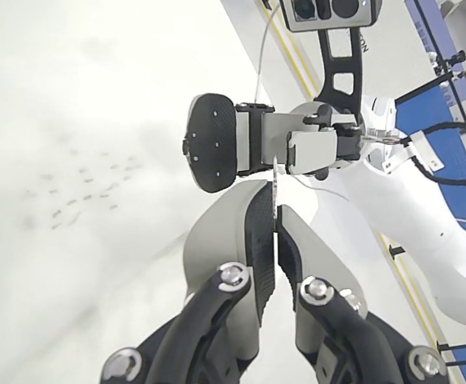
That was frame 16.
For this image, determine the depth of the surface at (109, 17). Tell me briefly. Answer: Roughly 15.0 in.
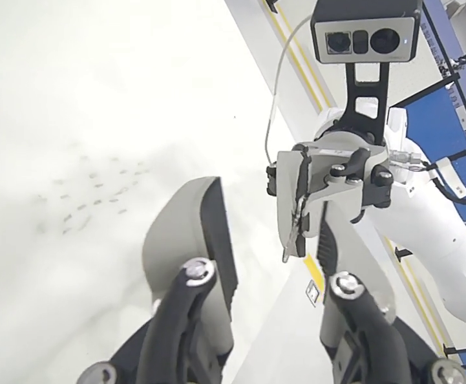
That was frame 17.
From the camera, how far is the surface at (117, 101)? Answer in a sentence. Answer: It's roughly 13.6 in from the lens.
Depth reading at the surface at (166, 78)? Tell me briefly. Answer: Close to 16.4 in.
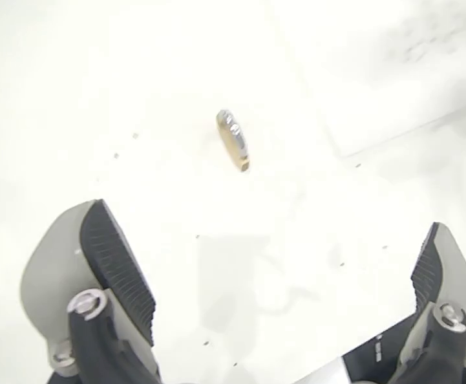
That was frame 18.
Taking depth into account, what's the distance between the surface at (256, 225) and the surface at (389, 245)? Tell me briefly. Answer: Just about 5.0 in.
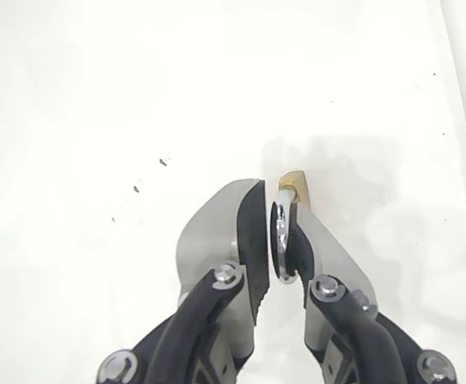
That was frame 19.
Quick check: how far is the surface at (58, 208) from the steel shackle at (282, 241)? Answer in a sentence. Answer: I get 6.6 in.
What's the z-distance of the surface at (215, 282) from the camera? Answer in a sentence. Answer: That's 3.0 in.
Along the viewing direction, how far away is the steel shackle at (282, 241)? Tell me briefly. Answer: About 3.9 in.
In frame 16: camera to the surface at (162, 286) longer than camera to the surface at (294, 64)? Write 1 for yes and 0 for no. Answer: 0
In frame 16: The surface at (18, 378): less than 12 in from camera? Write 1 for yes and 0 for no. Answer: 1
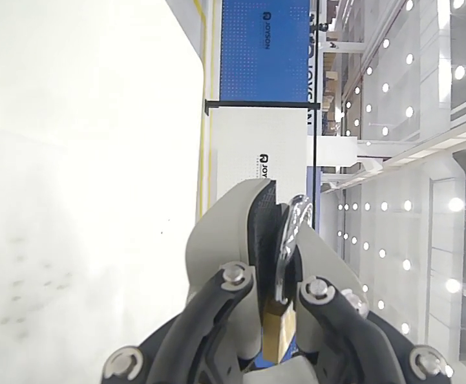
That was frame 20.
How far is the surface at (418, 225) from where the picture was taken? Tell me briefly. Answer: About 280.1 in.
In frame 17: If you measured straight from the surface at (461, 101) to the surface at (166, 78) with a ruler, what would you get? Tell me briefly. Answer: About 122.7 in apart.
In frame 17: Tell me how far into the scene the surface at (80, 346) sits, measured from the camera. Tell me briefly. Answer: Somewhere near 9.5 in.
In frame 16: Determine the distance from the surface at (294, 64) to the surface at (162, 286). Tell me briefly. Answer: Around 119.0 in.
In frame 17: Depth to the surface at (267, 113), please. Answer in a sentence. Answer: It's about 24.1 in away.
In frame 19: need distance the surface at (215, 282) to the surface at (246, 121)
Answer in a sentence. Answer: It's about 4.3 in.
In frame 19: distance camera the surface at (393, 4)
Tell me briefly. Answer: Around 5.4 in.
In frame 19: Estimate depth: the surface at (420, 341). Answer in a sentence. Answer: The surface at (420, 341) sits about 6.1 in away.
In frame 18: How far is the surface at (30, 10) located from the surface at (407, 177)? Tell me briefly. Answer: About 14.7 in apart.
